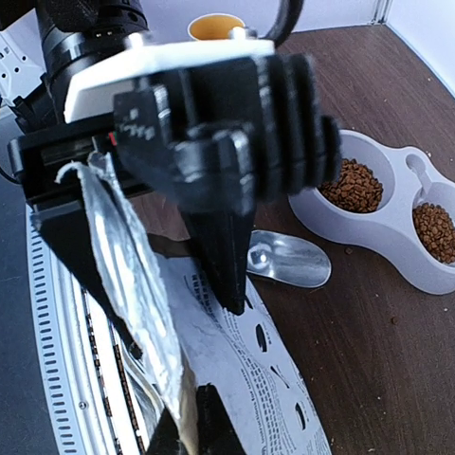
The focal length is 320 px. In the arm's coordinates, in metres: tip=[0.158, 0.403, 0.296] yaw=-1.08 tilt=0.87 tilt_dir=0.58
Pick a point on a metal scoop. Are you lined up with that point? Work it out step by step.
Metal scoop: at (289, 258)
Where the gripper would land if lowered vertically: (221, 378)
Offset right in the picture ≈ 0.082 m
Offset up in the picture ≈ 0.126 m
Picture right, in the arm's axes = (cos(yaw), sin(yaw)) = (cos(-1.08), sin(-1.08)) = (0.471, -0.882)
Picture up, in the arm's axes = (-sin(yaw), cos(yaw)) = (0.882, 0.471)
Move = offset right × picture right + offset up × picture up = 0.082 × (0.471, -0.882) + 0.126 × (0.882, 0.471) = (0.150, -0.013) m
Target = tip + move = (0.158, 0.403) + (0.150, -0.013) = (0.308, 0.390) m
Distance to move = √(0.150² + (-0.013)²) = 0.151 m
Lined up (within 0.02 m)? 0.151 ≥ 0.02, so no
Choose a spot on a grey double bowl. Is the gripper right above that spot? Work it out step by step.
Grey double bowl: at (389, 223)
Where the gripper would land if lowered vertically: (221, 378)
Offset right in the picture ≈ 0.214 m
Offset up in the picture ≈ 0.156 m
Picture right, in the arm's axes = (cos(yaw), sin(yaw)) = (cos(-1.08), sin(-1.08)) = (0.471, -0.882)
Picture up, in the arm's axes = (-sin(yaw), cos(yaw)) = (0.882, 0.471)
Move = offset right × picture right + offset up × picture up = 0.214 × (0.471, -0.882) + 0.156 × (0.882, 0.471) = (0.238, -0.115) m
Target = tip + move = (0.158, 0.403) + (0.238, -0.115) = (0.396, 0.288) m
Distance to move = √(0.238² + (-0.115)²) = 0.264 m
Lined up (within 0.02 m)? 0.264 ≥ 0.02, so no
